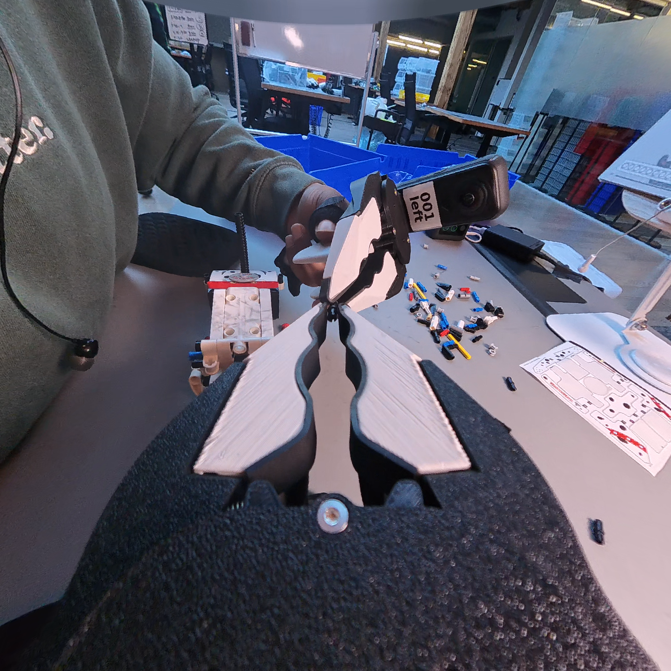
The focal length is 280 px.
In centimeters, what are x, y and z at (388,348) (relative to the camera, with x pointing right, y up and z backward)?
(1.9, -0.5, -10.2)

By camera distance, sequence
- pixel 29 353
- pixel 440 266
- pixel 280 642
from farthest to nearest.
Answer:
pixel 440 266, pixel 29 353, pixel 280 642

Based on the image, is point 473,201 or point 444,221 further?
point 444,221

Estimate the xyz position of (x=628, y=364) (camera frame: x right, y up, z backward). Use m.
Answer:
(0.357, -0.035, -0.342)

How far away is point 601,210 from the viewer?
3797mm

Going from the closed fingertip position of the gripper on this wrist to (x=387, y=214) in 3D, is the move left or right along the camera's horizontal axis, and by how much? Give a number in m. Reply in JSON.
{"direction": "right", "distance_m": 0.040}

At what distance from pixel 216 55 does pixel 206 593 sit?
6155 millimetres

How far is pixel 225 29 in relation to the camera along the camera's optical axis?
3.097m

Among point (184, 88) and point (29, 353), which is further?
point (184, 88)

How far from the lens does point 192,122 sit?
12.57 inches

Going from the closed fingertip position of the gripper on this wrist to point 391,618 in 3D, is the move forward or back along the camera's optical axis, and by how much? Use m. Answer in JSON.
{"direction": "back", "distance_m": 0.112}

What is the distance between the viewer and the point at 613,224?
11.659ft

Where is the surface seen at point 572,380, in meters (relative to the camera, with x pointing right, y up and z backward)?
(0.264, -0.050, -0.313)

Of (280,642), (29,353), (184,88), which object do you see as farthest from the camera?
(184,88)

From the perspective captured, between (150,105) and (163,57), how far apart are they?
0.179ft

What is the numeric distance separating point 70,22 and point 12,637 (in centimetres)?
35.2

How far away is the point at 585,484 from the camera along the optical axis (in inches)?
9.00

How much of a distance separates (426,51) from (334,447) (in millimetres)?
7166

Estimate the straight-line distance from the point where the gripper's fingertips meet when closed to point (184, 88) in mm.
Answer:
341

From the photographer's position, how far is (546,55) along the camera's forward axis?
4.317 metres

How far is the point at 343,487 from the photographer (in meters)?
0.201

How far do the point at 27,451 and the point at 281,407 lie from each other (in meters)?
0.231

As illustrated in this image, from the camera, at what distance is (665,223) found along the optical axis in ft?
0.986

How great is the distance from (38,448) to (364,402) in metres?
0.246

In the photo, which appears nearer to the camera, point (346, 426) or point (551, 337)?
point (346, 426)

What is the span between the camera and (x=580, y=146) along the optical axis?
159.64 inches

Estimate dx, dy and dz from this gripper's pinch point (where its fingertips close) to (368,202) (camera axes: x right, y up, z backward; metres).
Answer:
(0.023, 0.077, -0.042)
